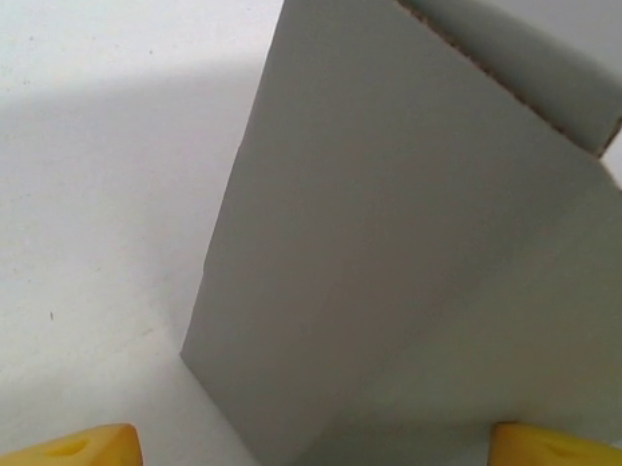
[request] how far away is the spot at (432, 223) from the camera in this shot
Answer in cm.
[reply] Around 6 centimeters.
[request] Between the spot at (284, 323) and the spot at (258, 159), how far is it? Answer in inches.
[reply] 1 inch
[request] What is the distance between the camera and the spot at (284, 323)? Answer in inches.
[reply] I'd estimate 4 inches.
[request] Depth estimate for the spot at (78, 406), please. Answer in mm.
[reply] It's about 111 millimeters away.
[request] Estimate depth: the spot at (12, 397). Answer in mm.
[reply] Its depth is about 107 millimeters.
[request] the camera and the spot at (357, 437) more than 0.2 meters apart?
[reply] no
